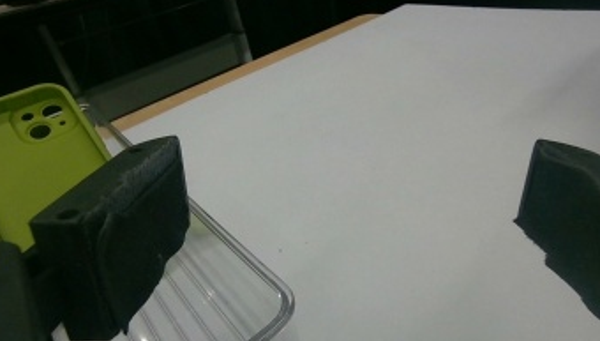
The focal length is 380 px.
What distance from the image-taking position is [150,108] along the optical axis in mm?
524

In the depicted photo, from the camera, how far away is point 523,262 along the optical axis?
0.609 feet

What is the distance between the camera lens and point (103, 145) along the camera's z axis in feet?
0.841

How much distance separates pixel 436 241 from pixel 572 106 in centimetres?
19.3

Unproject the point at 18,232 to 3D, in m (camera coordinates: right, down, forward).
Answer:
(-0.159, 0.035, 0.227)

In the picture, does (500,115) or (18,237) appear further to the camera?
(500,115)

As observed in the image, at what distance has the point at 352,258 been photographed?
0.691 feet

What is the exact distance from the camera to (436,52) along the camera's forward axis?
0.451 metres

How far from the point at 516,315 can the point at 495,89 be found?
0.246m

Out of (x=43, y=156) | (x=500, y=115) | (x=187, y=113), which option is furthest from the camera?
(x=187, y=113)

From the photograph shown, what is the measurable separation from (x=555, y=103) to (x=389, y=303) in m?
0.242

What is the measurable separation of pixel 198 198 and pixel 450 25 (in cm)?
43.3

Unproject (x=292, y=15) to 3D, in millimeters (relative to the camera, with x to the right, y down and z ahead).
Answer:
(-46, -998, 2469)

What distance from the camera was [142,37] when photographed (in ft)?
5.812

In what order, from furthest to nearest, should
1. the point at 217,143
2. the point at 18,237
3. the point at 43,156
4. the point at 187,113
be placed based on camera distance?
1. the point at 187,113
2. the point at 217,143
3. the point at 43,156
4. the point at 18,237

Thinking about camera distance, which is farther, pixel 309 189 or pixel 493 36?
pixel 493 36

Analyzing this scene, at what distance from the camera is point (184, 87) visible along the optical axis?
5.968ft

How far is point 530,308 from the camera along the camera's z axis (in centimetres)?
16.5

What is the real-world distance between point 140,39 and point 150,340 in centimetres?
183.3

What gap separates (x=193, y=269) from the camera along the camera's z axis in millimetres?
228

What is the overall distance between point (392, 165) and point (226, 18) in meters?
1.856

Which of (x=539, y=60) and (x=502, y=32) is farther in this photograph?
(x=502, y=32)

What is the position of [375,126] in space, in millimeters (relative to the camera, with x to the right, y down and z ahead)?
(66, -38, 329)
